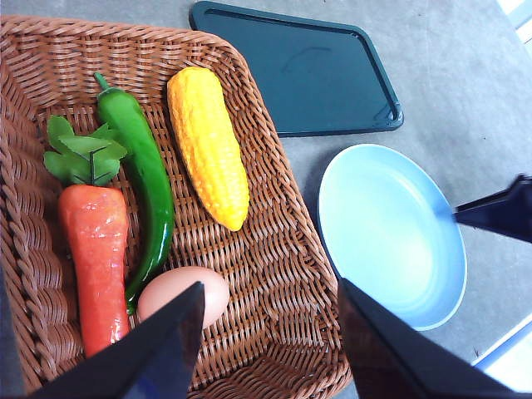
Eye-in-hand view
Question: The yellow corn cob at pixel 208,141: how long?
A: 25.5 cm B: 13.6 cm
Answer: B

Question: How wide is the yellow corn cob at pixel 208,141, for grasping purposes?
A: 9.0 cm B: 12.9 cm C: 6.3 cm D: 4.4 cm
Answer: D

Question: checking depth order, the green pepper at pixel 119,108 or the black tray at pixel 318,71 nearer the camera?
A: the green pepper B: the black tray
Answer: A

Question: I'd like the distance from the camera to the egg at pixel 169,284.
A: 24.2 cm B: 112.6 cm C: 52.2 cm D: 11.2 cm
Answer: A

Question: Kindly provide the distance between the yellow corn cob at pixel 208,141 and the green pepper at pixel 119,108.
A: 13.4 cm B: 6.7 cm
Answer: B

